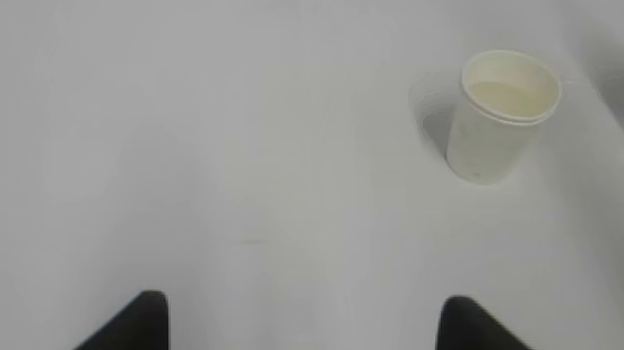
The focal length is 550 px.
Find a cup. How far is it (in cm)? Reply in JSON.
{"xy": [512, 90], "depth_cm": 40.1}
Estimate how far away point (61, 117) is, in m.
0.48
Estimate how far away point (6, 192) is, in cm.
42.8
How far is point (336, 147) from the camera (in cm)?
46.8
